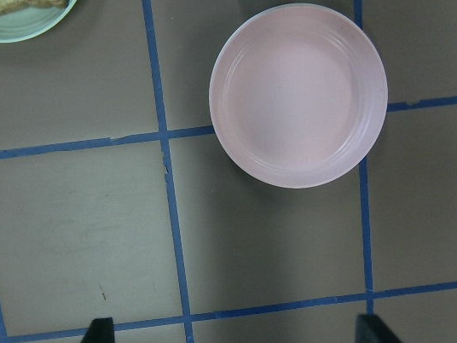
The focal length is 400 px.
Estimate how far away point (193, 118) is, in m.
0.475
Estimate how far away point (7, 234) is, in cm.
48.9
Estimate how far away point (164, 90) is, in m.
0.469
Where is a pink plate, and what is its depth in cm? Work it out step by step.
Pixel: (298, 88)
Opposite edges: (298, 4), (298, 187)
Apparent size = 187 - 4 = 183 px
Actual size ≈ 20.3 cm
Depth = focal length * actual size / apparent size = 400 * 20.3 / 183 = 44.4 cm
